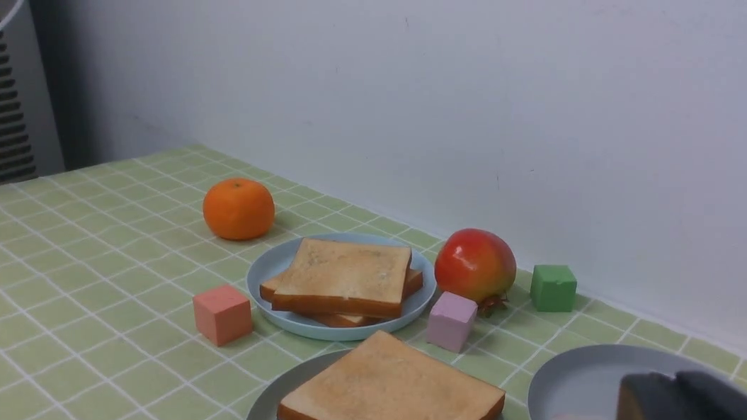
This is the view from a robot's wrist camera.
Question: What's the actual width across the orange? No need to be exact.
Answer: ~8 cm

Question: What distance is the orange from the camera at? No need to be exact.
Answer: ~70 cm

